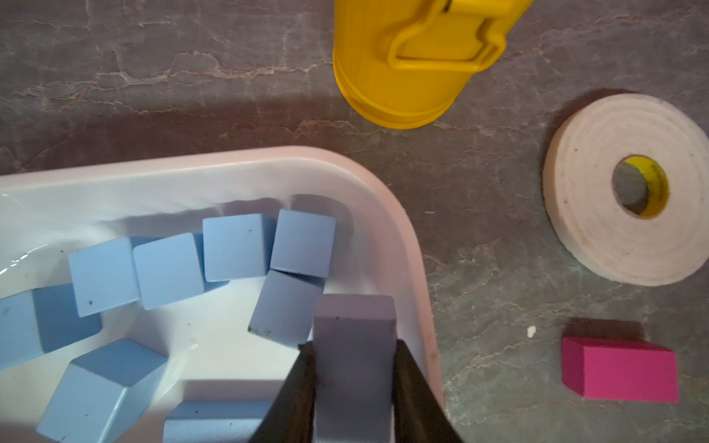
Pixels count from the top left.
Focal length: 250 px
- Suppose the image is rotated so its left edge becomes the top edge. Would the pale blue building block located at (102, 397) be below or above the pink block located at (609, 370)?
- Above.
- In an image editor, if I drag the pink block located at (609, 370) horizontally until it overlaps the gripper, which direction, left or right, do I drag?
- Left.
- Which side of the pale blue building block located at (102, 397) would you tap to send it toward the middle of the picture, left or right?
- Left.
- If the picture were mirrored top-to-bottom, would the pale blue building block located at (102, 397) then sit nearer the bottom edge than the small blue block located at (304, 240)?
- No.
